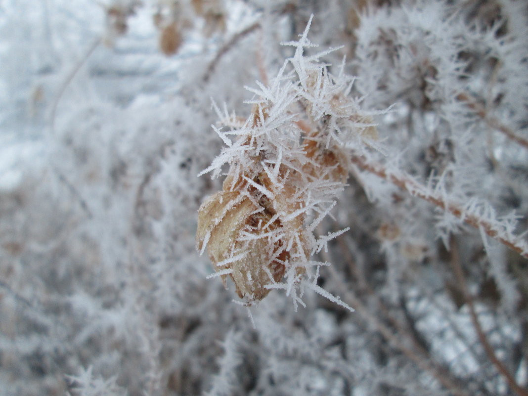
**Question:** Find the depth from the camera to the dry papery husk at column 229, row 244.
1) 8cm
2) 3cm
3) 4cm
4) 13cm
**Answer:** 1

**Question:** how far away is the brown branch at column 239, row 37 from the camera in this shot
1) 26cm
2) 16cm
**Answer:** 2

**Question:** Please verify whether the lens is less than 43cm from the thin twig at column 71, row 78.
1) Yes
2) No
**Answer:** 1

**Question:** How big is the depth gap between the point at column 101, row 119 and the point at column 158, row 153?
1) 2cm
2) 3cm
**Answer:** 2

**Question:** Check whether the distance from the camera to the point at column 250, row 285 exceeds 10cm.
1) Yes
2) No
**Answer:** 2

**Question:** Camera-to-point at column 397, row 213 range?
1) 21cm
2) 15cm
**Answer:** 2

